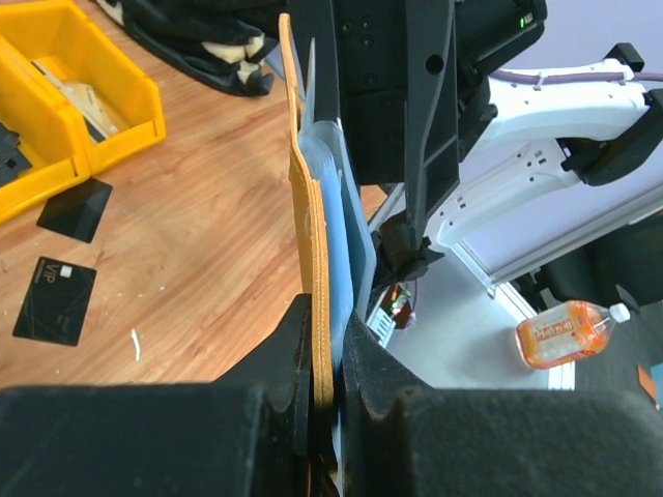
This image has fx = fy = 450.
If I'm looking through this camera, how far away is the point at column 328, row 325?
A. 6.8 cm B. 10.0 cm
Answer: B
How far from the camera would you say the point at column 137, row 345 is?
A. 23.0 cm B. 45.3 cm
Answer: B
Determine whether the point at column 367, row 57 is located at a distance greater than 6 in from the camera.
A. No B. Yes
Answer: B
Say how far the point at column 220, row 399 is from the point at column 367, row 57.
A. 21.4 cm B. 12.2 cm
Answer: A
